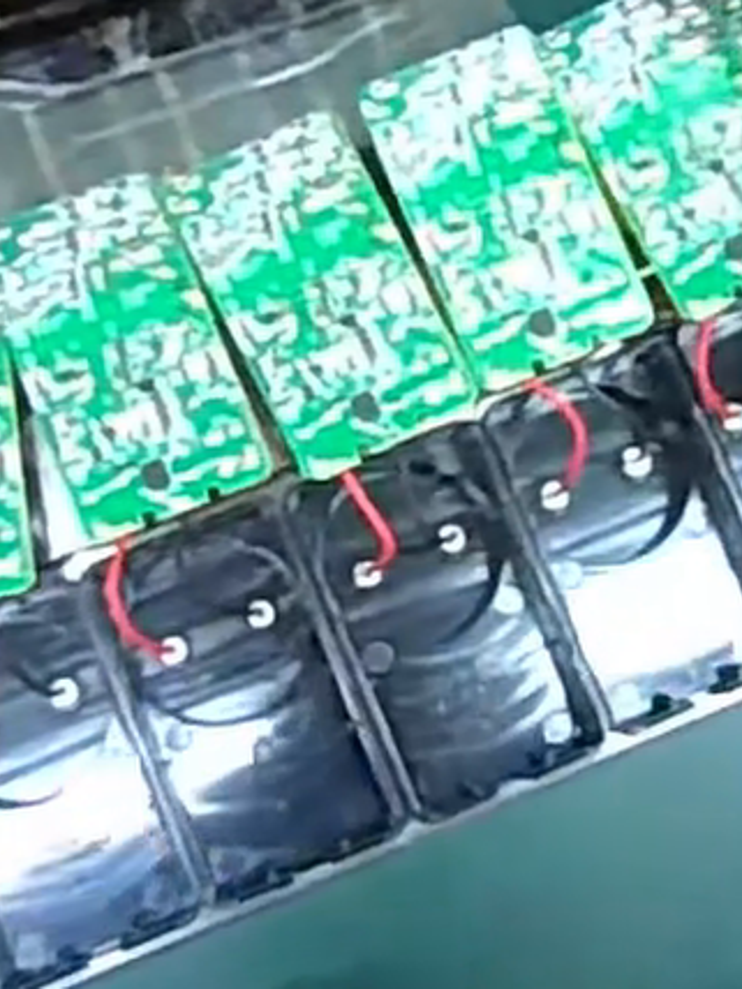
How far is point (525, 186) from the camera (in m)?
0.314
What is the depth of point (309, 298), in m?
0.310
